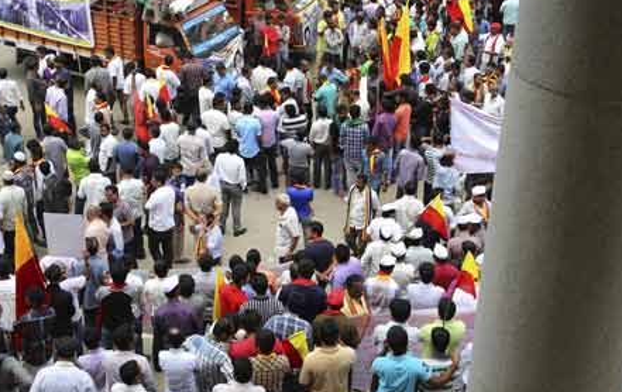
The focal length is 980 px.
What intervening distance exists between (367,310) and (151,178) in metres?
4.63

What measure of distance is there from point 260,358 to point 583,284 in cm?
369

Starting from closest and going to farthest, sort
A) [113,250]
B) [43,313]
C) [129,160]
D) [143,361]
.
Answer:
[143,361]
[43,313]
[113,250]
[129,160]

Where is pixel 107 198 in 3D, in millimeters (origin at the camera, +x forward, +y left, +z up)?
(10923, 2287, -22)

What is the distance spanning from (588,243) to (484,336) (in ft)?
2.32

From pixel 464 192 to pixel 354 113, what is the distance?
176 cm

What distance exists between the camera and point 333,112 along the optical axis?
47.0 ft

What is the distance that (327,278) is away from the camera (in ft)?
30.2

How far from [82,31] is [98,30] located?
0.29 meters

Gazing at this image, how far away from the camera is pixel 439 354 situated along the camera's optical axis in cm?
769

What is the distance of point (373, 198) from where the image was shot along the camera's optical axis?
1150 cm

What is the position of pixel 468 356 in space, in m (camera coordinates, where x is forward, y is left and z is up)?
(8.02, -1.27, -1.29)

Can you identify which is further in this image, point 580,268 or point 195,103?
point 195,103

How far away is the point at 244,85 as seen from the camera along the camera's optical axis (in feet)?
48.1

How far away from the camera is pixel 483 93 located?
14.0 meters

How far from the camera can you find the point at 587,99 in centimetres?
376

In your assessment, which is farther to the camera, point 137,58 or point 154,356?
point 137,58

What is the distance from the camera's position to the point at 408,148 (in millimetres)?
12770

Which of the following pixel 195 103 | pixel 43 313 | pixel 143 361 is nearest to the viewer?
pixel 143 361

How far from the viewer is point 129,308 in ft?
28.8

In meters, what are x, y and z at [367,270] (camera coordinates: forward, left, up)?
(9.59, -0.54, -0.72)

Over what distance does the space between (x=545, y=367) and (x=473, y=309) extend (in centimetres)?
419

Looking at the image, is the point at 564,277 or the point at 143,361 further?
the point at 143,361
